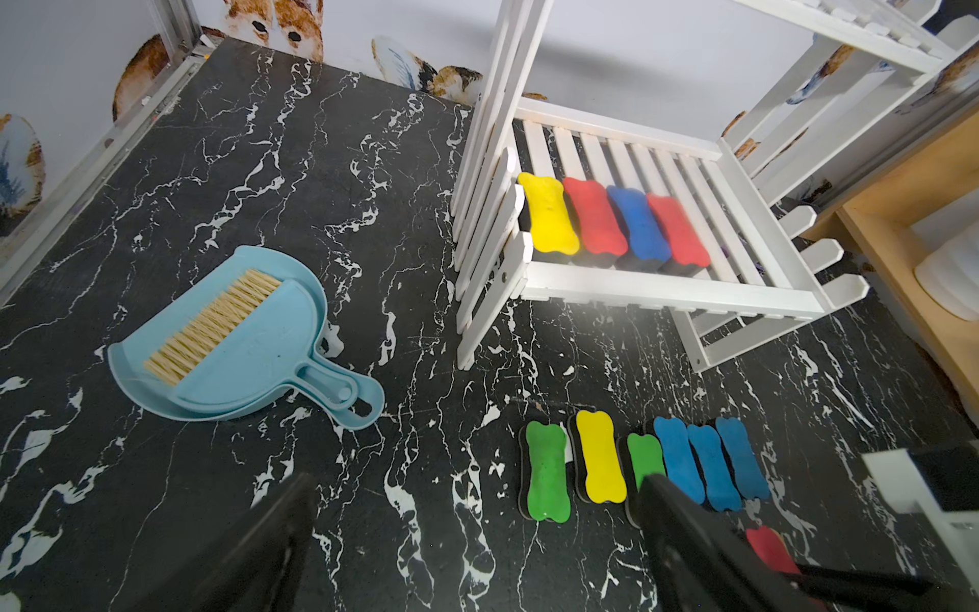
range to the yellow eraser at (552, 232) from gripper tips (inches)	6.9
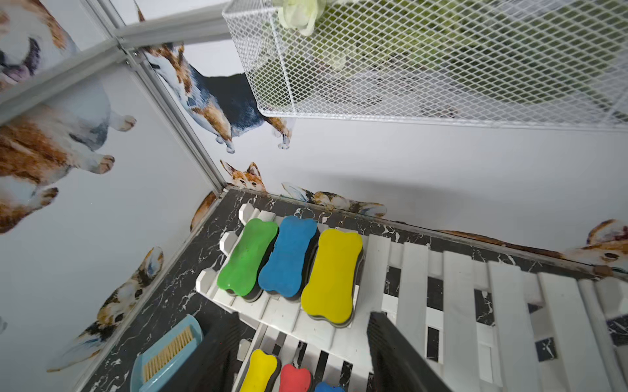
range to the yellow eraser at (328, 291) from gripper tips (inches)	3.0
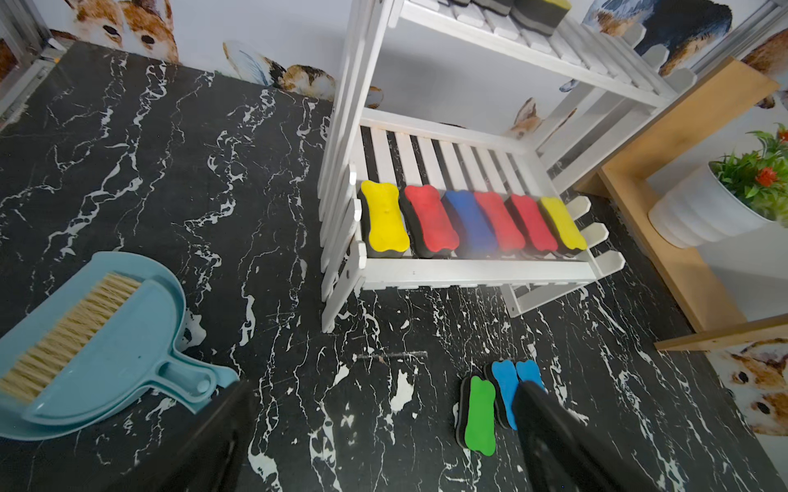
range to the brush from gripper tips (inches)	12.6
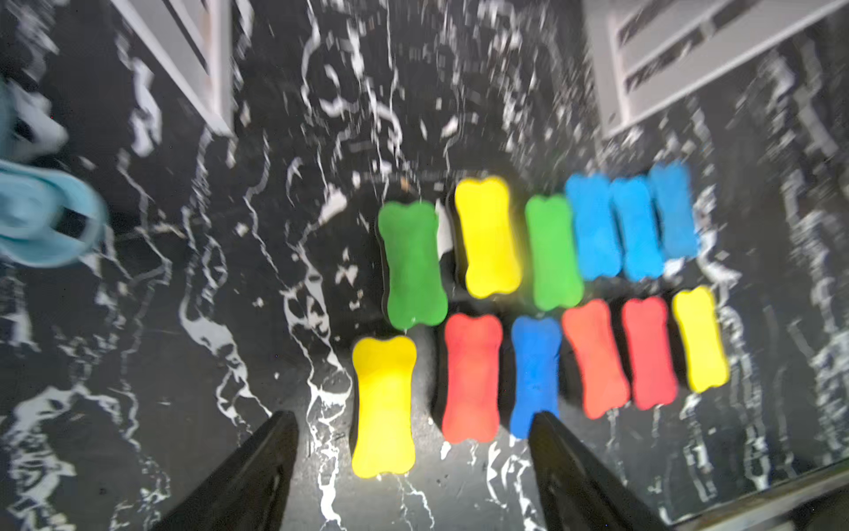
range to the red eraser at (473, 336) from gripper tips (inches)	3.8
